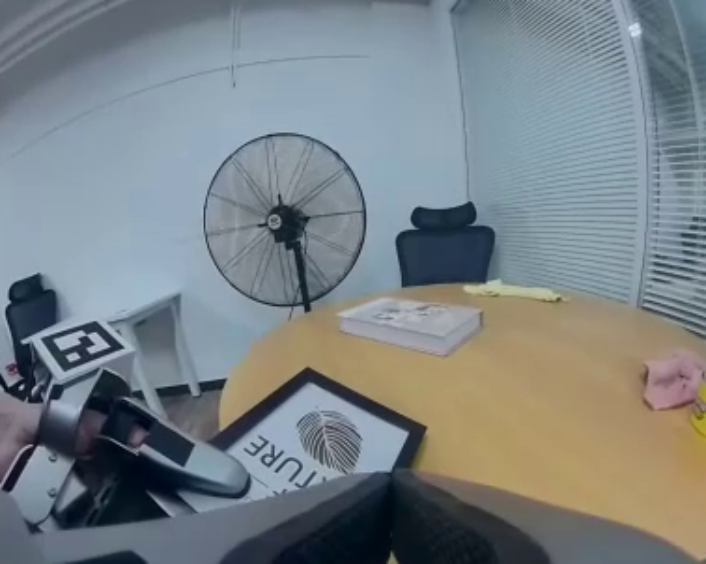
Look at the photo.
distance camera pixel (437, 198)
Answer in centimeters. 168.9 centimeters.
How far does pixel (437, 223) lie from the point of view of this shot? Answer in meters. 1.471 meters.
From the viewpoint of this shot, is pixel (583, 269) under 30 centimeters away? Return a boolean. False
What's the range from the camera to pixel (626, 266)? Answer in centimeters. 63.2 centimeters.
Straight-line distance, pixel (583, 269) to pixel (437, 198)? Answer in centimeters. 103.2 centimeters.
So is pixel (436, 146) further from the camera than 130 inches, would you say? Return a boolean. False
